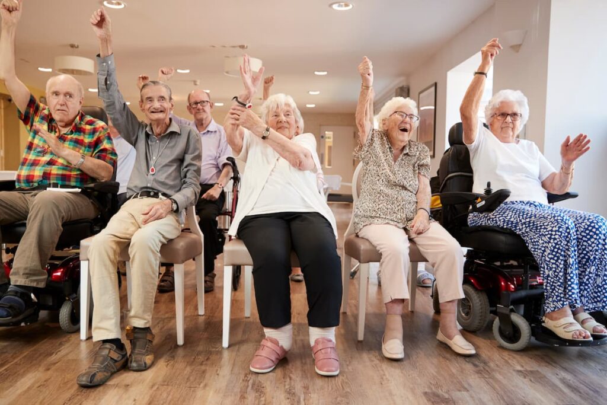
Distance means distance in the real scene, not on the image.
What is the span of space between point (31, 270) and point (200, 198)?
1.16 m

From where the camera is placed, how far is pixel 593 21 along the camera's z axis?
348 centimetres

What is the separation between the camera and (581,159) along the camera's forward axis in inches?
137

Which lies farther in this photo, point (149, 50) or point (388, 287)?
point (149, 50)

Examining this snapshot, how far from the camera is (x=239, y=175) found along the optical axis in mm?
3182

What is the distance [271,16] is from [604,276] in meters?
4.25

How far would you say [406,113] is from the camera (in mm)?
2299

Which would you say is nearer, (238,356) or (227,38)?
(238,356)

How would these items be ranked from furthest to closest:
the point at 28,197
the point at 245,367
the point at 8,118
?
the point at 8,118 → the point at 28,197 → the point at 245,367

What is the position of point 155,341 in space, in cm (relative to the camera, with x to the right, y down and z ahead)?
(-66, 62, 218)

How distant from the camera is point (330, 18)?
5230 mm

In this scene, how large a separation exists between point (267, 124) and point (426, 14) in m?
3.47

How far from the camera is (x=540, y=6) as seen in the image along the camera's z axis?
3.66 meters

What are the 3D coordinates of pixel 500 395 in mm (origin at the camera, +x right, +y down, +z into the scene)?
(679, 666, 1679)

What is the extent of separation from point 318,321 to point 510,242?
3.02 feet

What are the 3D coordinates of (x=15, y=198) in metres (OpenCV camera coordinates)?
(-1.30, -0.02, 2.21)

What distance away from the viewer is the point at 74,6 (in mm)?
4984

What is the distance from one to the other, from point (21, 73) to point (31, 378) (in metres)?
8.59

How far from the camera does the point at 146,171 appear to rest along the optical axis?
2281mm

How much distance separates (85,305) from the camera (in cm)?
214

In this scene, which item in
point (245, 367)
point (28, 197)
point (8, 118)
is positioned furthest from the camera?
point (8, 118)

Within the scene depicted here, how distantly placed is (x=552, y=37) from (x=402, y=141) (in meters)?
1.97
